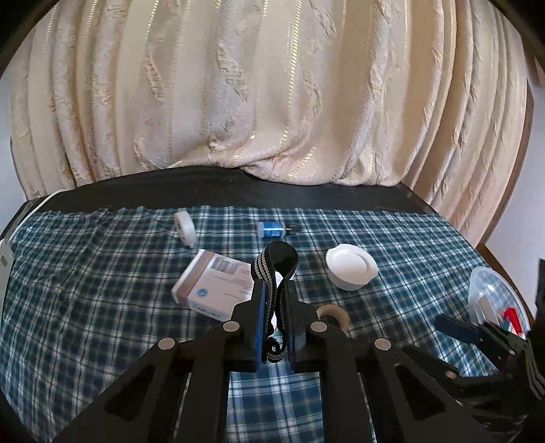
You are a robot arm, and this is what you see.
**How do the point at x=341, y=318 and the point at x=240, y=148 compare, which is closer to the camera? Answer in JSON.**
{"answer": "point at x=341, y=318"}

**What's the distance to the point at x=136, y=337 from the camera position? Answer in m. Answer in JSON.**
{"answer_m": 0.145}

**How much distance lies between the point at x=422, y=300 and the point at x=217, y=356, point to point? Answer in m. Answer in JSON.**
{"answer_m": 0.272}

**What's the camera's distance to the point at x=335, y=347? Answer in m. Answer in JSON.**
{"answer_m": 0.066}

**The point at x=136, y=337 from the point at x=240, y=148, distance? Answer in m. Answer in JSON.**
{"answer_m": 0.360}

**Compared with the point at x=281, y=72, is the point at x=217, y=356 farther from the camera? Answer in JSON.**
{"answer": false}

